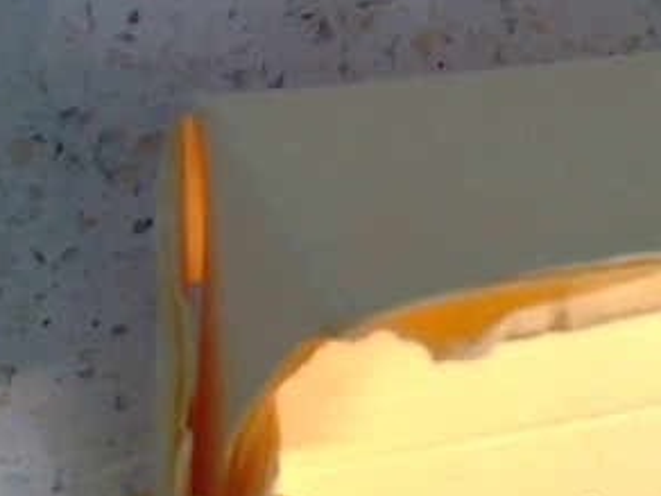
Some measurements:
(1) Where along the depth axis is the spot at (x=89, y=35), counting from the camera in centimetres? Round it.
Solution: 10 cm.
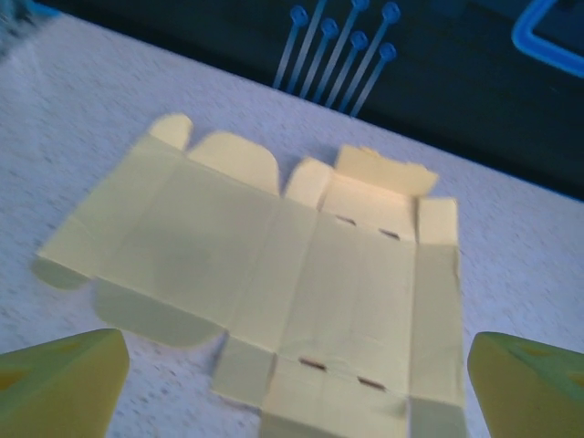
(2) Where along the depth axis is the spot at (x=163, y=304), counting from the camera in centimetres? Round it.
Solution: 26 cm.
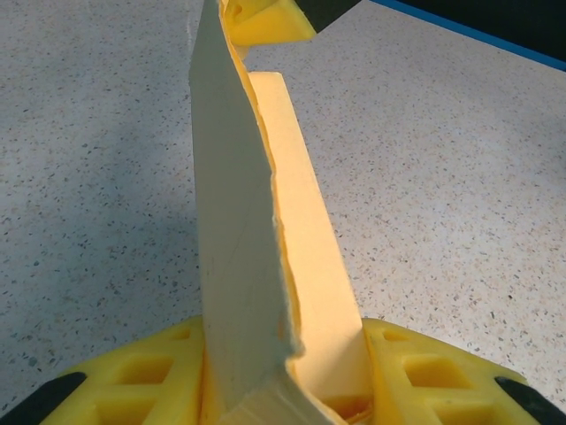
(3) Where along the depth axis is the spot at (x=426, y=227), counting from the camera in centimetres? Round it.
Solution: 30 cm.
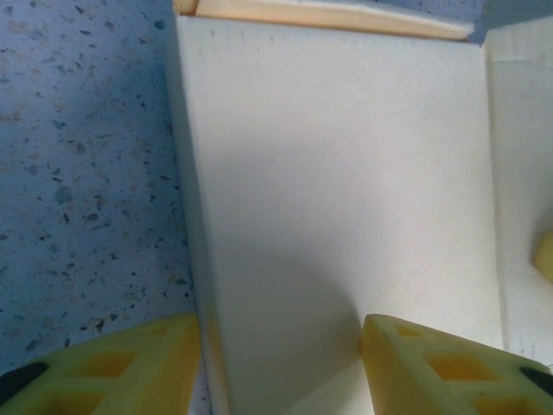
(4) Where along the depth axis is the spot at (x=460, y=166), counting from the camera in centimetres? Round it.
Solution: 12 cm.
